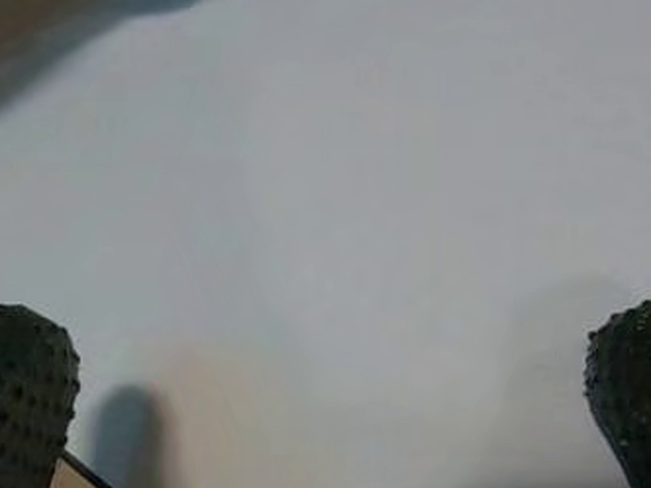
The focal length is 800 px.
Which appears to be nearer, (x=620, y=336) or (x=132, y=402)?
(x=620, y=336)

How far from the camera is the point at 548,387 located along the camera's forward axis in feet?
0.354

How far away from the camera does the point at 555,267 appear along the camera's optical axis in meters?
0.119

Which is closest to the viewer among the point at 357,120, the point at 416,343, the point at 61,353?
the point at 61,353

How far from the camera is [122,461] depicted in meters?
0.115

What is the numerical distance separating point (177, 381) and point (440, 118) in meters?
0.065

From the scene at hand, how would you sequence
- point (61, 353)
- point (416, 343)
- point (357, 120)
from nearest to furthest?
point (61, 353) < point (416, 343) < point (357, 120)

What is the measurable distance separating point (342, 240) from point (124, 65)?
7.8 cm

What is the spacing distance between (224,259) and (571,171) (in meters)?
0.058

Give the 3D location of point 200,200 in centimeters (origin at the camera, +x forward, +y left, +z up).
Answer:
(14.6, 2.3, 0.8)

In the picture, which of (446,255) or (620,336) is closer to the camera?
(620,336)

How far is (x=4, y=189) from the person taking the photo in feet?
0.543

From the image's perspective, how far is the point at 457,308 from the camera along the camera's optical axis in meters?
0.119

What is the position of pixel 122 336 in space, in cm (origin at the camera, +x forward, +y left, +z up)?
(12.9, 3.4, -1.5)

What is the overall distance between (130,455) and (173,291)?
30 mm

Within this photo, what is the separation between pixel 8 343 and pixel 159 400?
0.041m

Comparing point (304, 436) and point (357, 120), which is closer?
point (304, 436)

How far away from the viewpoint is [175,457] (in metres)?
0.113

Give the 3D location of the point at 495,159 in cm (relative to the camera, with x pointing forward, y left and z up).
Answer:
(13.4, -2.8, 1.4)

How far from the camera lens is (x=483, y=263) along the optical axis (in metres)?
0.122

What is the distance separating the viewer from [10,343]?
82mm

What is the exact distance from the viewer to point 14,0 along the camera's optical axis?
0.691 feet

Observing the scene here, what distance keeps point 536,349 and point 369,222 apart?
0.116 ft
